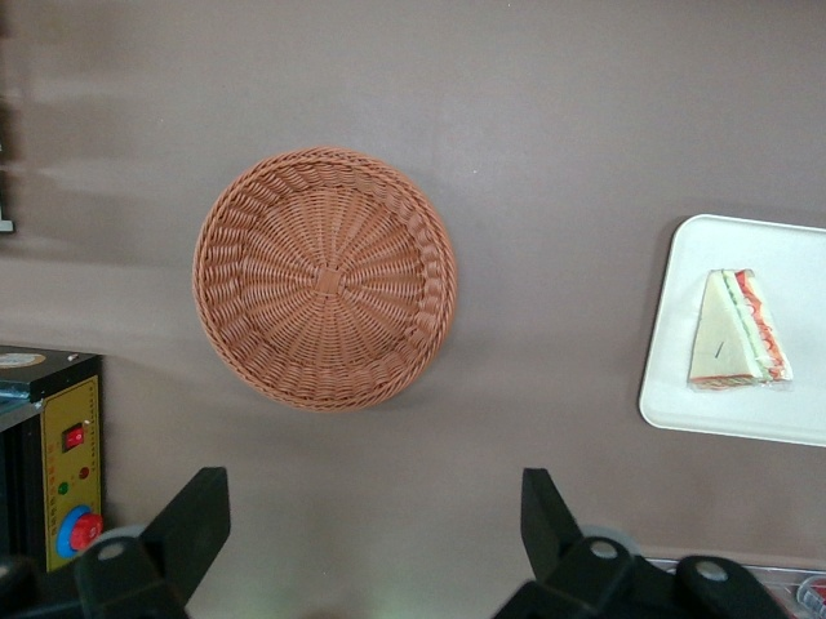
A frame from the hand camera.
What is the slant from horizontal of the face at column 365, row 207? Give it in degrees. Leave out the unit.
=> 1
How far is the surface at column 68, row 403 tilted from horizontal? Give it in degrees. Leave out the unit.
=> 90
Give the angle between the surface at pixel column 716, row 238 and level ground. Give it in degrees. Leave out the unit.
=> 1
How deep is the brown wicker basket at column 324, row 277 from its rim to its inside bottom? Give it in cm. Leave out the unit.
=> 4.3
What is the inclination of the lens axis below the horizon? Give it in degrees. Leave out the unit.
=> 80
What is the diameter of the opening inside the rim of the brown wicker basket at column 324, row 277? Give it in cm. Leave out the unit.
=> 27.5
